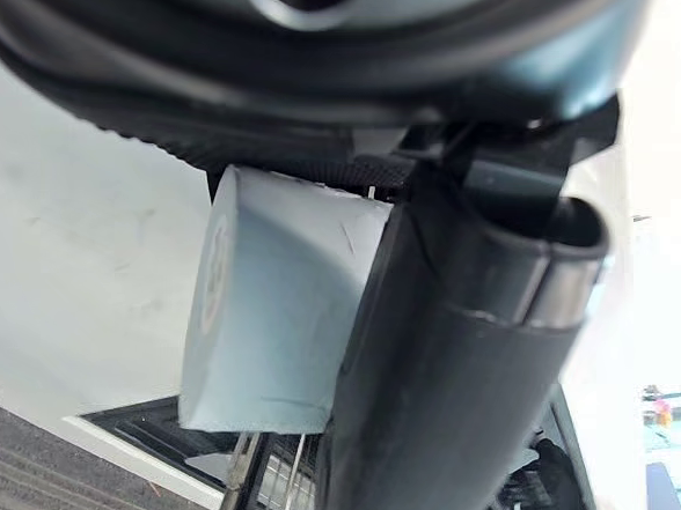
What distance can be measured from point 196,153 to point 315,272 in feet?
0.117

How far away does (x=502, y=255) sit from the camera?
1.83 inches

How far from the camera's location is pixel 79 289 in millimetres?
312

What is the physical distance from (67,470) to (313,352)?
2.534 feet

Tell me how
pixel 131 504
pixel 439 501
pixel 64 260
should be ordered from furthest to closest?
pixel 131 504, pixel 64 260, pixel 439 501

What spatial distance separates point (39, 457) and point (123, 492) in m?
0.163

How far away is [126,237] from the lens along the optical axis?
0.255 m

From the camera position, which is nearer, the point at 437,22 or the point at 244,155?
the point at 437,22

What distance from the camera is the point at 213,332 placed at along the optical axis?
0.079 metres

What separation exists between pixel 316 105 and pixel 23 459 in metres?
0.791

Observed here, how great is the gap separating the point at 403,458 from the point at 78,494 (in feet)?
2.622

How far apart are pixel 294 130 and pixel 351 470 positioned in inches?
2.56

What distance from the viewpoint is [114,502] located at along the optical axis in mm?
635

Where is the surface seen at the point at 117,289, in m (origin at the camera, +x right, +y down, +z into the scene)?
(-0.187, 0.030, 0.300)

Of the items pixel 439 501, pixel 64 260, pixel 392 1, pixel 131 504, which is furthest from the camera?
pixel 131 504

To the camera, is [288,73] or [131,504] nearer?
[288,73]

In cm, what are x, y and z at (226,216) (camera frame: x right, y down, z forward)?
(-2.7, -0.9, 8.4)

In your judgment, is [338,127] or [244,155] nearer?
[338,127]

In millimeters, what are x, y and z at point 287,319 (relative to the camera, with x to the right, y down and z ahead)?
(-12, 15, 79)

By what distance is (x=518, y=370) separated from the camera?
0.052m

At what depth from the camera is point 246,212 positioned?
0.079 metres

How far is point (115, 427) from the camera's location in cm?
54.8

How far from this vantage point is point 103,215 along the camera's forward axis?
9.66 inches
